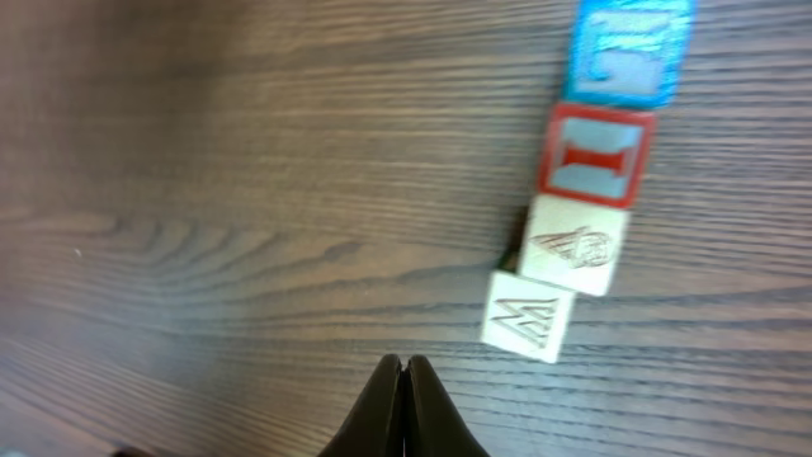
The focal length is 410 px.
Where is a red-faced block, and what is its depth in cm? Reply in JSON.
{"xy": [599, 137], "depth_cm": 12.7}
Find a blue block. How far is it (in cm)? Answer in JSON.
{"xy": [629, 39], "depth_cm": 11.8}
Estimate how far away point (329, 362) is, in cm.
23.0
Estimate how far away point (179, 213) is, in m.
0.250
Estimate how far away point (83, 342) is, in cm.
32.7
